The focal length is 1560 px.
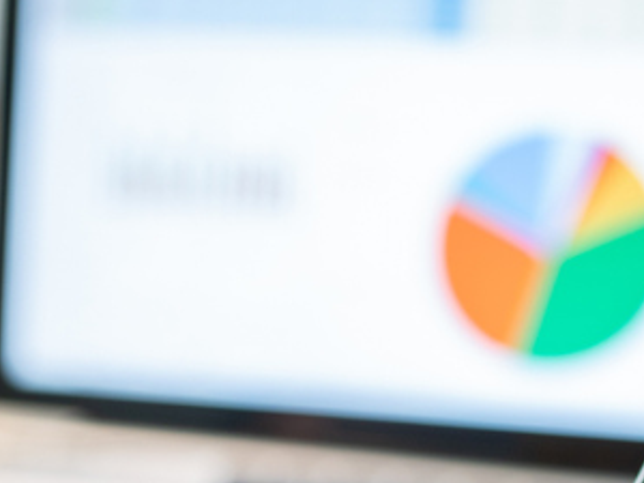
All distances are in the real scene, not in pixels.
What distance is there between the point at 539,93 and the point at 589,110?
19mm

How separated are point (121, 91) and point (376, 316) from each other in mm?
135

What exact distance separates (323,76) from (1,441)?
0.73 feet

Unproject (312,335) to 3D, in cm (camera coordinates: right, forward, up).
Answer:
(0, 60, -4)

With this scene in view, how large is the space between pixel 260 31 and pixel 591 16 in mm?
126

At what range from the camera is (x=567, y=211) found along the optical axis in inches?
22.2

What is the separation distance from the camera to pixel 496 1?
0.58m

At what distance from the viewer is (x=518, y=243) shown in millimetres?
568

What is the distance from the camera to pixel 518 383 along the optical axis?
576mm

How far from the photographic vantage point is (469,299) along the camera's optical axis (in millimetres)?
577

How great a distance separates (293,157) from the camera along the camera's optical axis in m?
0.60

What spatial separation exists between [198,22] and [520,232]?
0.15 m

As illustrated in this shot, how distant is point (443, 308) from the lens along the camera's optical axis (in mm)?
582

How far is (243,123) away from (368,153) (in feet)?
0.17

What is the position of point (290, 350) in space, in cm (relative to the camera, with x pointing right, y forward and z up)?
(-1, 60, -4)

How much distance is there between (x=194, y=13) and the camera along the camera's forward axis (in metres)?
0.61

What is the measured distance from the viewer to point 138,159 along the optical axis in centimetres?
62

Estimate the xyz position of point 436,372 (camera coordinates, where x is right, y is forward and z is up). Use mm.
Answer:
(43, 584, -49)
